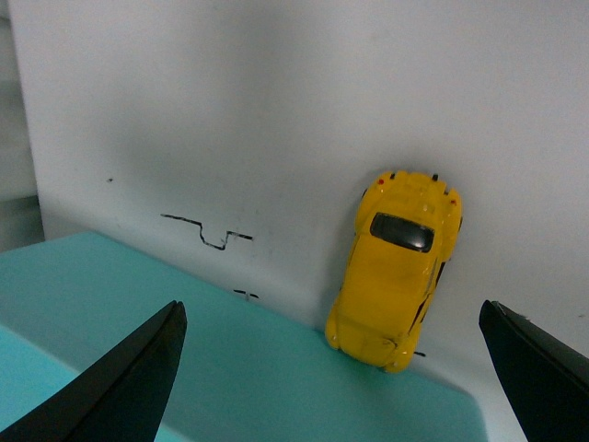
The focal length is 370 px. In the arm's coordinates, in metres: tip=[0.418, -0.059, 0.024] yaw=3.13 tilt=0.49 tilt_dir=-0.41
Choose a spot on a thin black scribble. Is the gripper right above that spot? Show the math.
Thin black scribble: at (202, 237)
Going straight down, the gripper lands at: (380, 232)
Gap right in the image ≈ -0.121 m
Gap up in the image ≈ -0.034 m
Image right, in the arm's axes = (cos(yaw), sin(yaw)) = (cos(3.13), sin(3.13)) = (-1.000, 0.012)
Image up, in the arm's axes = (-sin(yaw), cos(yaw)) = (-0.012, -1.000)
Move = gap right · image right + gap up · image up = -0.121 · (-1.000, 0.012) + (-0.034) · (-0.012, -1.000) = (0.121, 0.033) m
New position = tip + move = (0.418, -0.059) + (0.121, 0.033) = (0.539, -0.026) m
Length of the move = √(0.121² + 0.033²) = 0.125 m
Lined up (within 0.02 m)? 0.125 ≥ 0.02, so no
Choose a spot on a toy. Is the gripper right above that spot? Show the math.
Toy: at (398, 267)
Going straight down, the gripper lands at: (380, 232)
Gap right in the image ≈ 0.009 m
Gap up in the image ≈ -0.012 m
Image right, in the arm's axes = (cos(yaw), sin(yaw)) = (cos(3.13), sin(3.13)) = (-1.000, 0.012)
Image up, in the arm's axes = (-sin(yaw), cos(yaw)) = (-0.012, -1.000)
Move = gap right · image right + gap up · image up = 0.009 · (-1.000, 0.012) + (-0.012) · (-0.012, -1.000) = (-0.009, 0.012) m
New position = tip + move = (0.418, -0.059) + (-0.009, 0.012) = (0.409, -0.047) m
Length of the move = √((-0.009)² + 0.012²) = 0.015 m
Lined up (within 0.02 m)? 0.015 < 0.02, so yes
